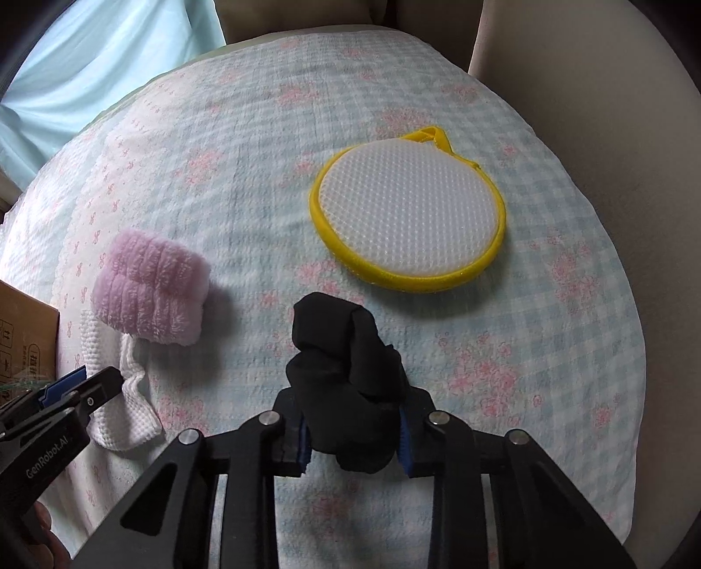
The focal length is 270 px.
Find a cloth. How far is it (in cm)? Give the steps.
Pixel: (349, 382)
Endpoints: (286, 375), (406, 391)
Apparent size = sqrt((406 - 286)^2 + (391 - 375)^2) = 121 px
Physical size: about 4.3 cm
Distance from the camera = focal length * physical size / apparent size = 270 * 4.3 / 121 = 9.6 cm
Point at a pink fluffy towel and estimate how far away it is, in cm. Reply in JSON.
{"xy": [152, 287], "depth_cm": 9.4}
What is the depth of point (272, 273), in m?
0.135
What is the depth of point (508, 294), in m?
0.125
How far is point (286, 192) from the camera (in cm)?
15.2
